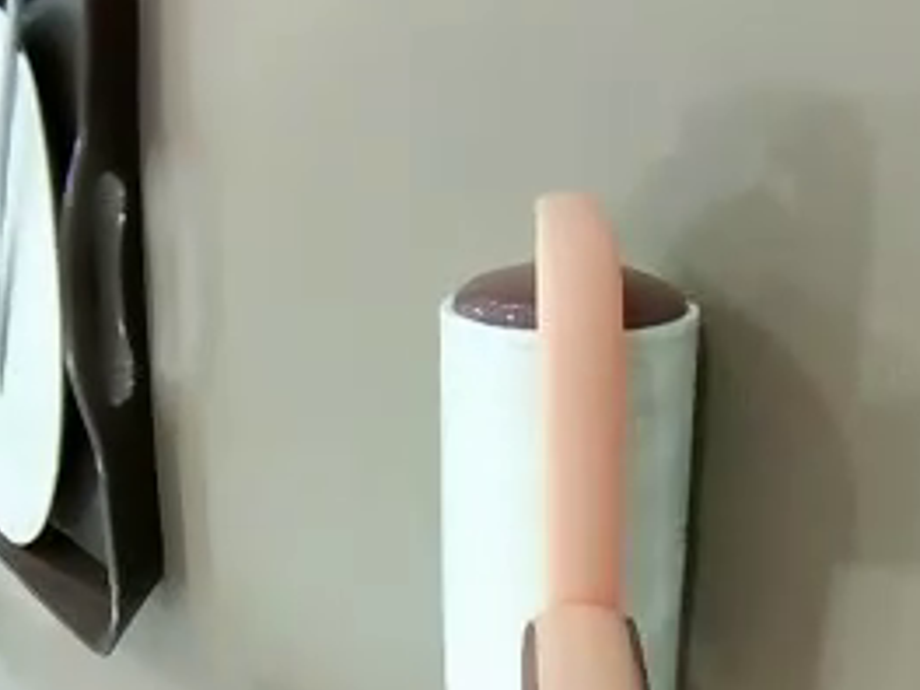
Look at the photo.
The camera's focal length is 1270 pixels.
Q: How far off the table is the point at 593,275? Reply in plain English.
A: Relative to the table, the height of the point at 593,275 is 2.1 inches.
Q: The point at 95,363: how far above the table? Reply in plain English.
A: Measured up from the table, the point at 95,363 is at 0.8 inches.
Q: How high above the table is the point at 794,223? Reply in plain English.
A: The point at 794,223 is 0.0 inches above the table.
